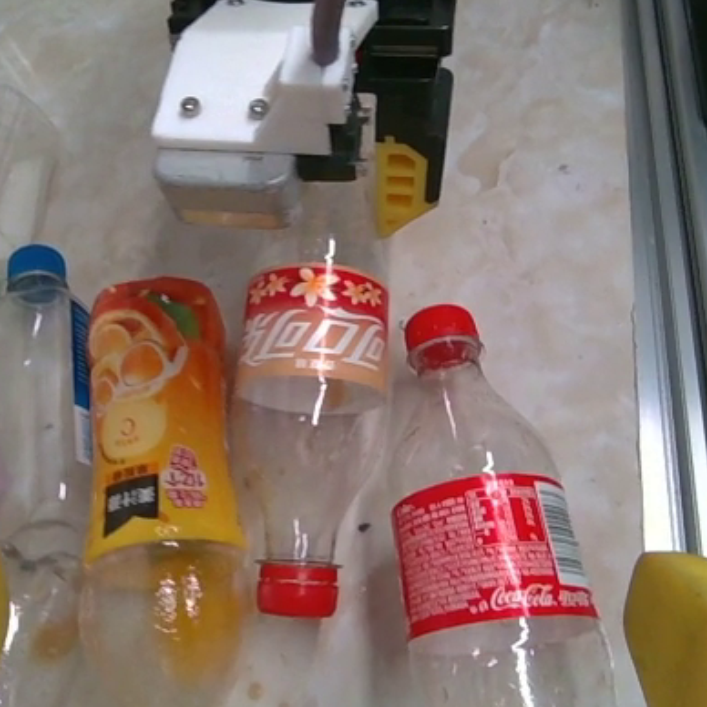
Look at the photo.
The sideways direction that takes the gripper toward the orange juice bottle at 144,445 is left.
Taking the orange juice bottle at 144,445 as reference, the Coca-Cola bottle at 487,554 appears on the right side in the photo.
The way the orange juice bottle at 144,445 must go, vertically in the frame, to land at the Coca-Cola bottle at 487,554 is down.
